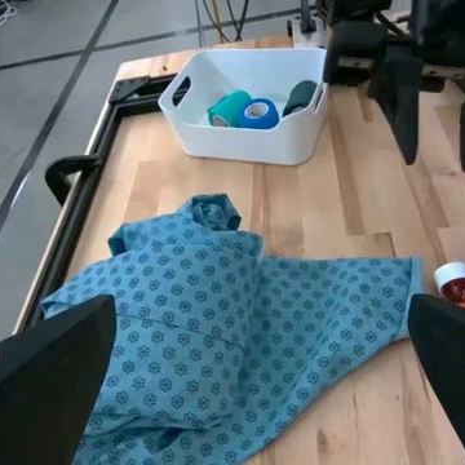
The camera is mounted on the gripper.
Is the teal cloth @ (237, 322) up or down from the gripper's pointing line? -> Down.
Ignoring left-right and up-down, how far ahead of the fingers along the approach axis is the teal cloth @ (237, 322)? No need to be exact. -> 0.20 metres.
